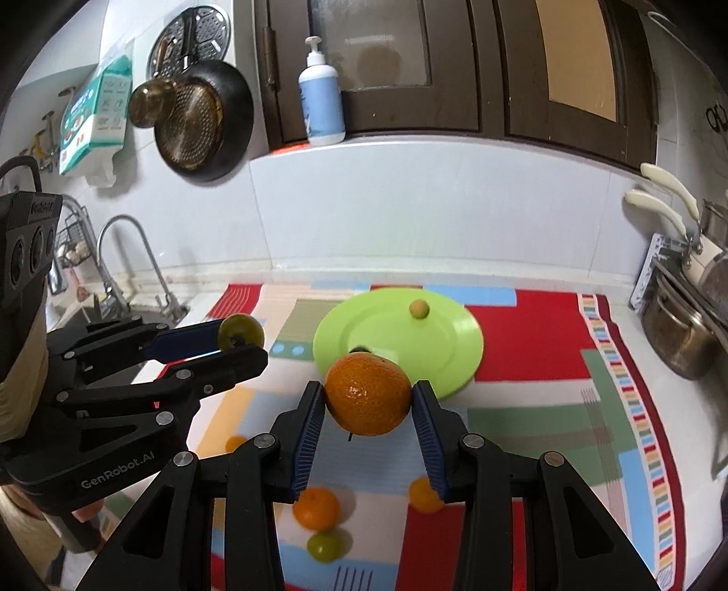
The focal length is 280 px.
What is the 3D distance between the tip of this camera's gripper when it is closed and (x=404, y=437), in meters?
0.165

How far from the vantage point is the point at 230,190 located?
1.353 feet

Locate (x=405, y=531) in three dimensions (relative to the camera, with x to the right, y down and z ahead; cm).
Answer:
(3.2, 18.7, 18.4)

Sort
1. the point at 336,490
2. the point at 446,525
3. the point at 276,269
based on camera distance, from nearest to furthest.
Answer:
1. the point at 446,525
2. the point at 336,490
3. the point at 276,269

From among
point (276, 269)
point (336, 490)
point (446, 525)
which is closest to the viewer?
point (446, 525)

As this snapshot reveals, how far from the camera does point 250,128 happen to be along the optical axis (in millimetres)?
332

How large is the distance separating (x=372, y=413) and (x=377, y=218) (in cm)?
36.0

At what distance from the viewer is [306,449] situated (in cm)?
8.0

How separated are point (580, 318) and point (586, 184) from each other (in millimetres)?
218

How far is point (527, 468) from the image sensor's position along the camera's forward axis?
63 mm

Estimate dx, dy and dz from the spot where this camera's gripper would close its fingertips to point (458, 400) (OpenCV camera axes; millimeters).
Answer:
(100, 62, 162)

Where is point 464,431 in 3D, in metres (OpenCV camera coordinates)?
(0.031, 0.039, 0.082)

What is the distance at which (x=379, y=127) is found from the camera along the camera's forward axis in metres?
0.380

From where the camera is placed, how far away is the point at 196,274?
1.733 feet

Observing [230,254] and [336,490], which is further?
[230,254]

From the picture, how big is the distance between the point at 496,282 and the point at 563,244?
0.139 m

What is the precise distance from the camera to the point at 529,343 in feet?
1.128

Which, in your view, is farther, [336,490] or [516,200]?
[516,200]

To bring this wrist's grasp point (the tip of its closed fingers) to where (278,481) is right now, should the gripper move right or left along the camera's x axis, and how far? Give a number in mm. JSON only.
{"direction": "left", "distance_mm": 25}

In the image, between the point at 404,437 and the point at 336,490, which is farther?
the point at 404,437

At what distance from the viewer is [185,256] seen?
517 millimetres

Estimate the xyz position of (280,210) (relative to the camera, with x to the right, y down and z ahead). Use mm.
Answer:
(-144, -169, 427)

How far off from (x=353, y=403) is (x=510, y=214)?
1.271 feet

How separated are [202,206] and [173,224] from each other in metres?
0.105

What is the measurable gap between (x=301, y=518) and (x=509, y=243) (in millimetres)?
448

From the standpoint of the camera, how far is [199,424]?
281mm

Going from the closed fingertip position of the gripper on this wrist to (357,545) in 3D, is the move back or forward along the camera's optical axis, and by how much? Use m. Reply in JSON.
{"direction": "forward", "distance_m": 0.048}
